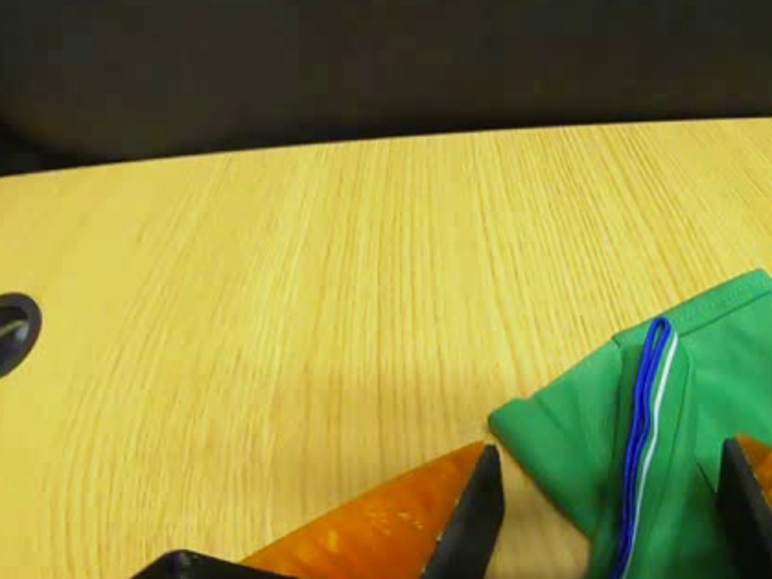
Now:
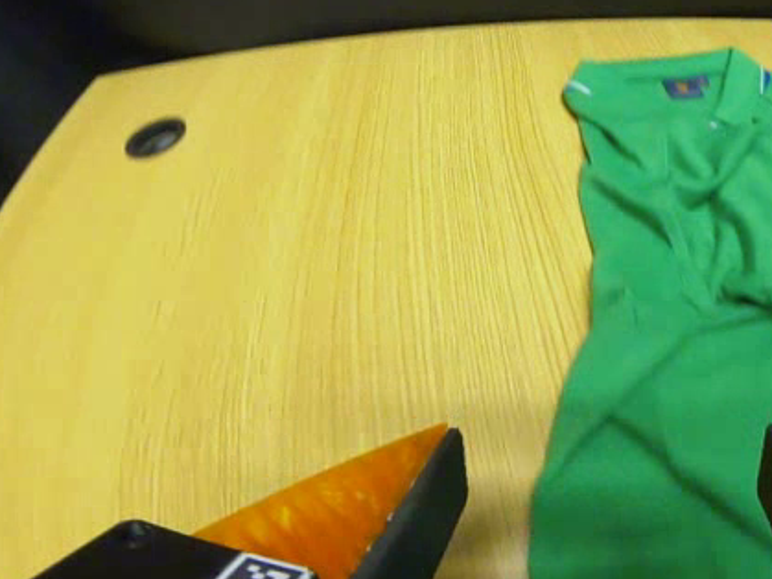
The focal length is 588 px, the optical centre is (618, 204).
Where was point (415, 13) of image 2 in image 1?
[460, 99]
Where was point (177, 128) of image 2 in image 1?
[26, 323]
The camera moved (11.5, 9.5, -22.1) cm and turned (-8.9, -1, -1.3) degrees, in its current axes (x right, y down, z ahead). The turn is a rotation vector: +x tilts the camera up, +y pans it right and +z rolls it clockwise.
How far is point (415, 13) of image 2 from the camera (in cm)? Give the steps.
Match in image 1: (460, 99)
Lens distortion: too large to triangulate
Depth by eye ≈ 50.4 cm
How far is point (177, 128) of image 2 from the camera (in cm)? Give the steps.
Match in image 1: (26, 323)
Lens distortion: too large to triangulate
Depth by eye ≈ 36.6 cm
